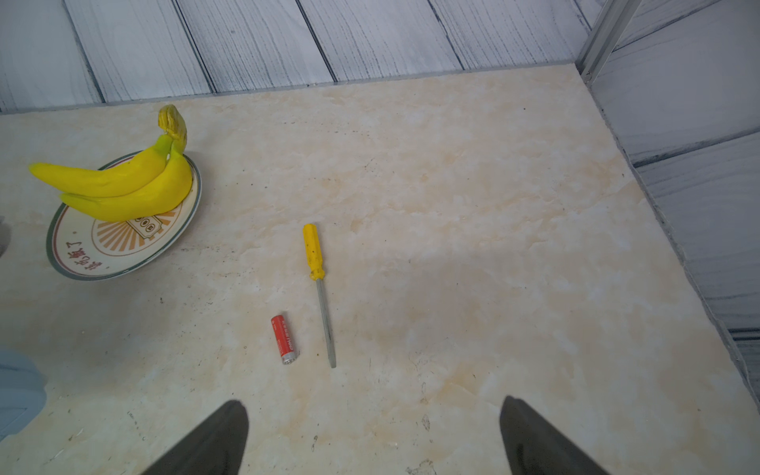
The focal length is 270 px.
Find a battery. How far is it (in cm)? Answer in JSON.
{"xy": [282, 339], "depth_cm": 27.2}
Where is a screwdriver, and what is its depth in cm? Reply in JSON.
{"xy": [315, 250], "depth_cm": 31.0}
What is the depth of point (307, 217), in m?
0.349
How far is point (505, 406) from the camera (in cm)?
9.1
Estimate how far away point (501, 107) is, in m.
0.409
